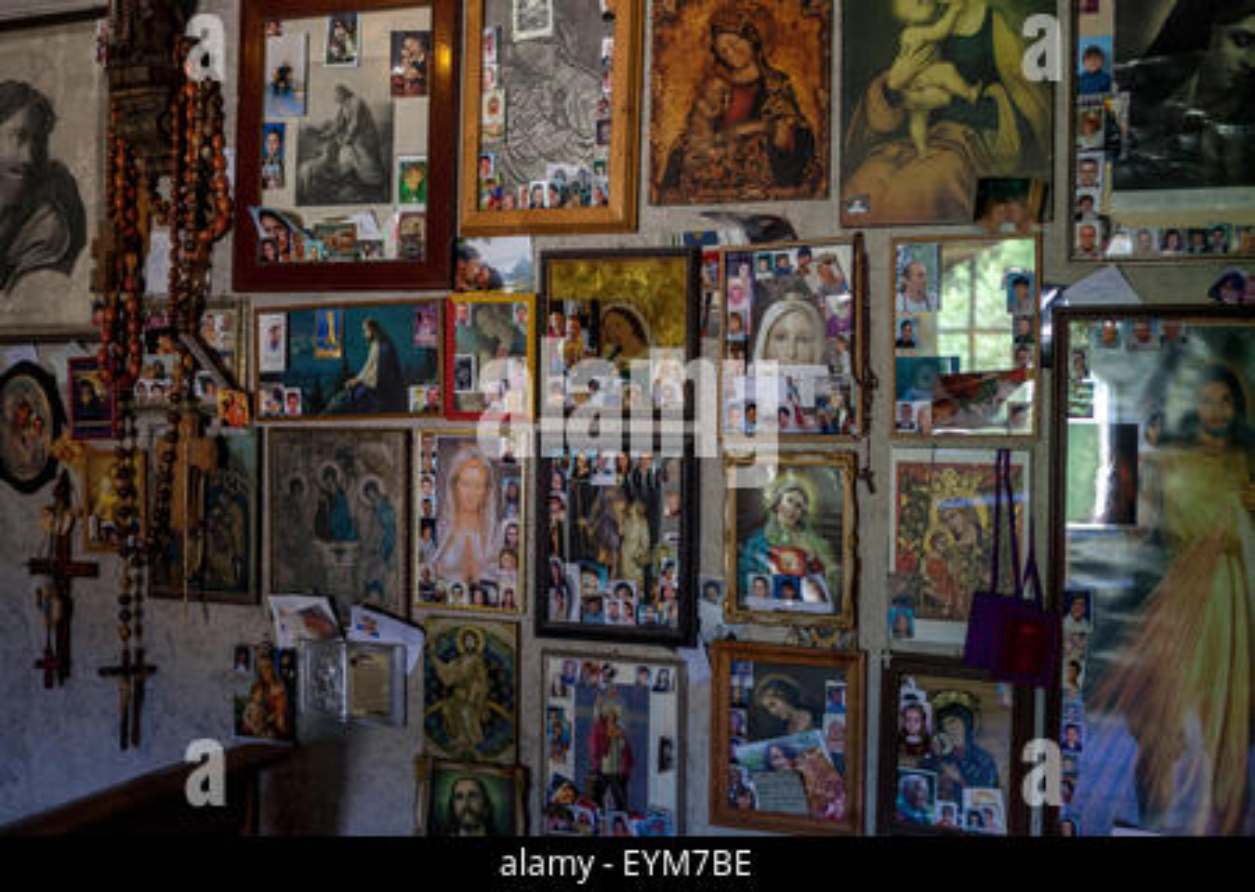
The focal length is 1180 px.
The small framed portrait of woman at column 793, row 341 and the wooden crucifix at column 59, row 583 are 4.6 feet apart.
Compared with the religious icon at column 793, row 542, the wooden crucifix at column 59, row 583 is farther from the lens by 1.1 feet.
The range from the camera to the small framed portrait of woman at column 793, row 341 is 6.0 feet.
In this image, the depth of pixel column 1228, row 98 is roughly 5.5 feet.
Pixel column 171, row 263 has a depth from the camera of 6.9 feet.
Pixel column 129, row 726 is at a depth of 7.0 feet.
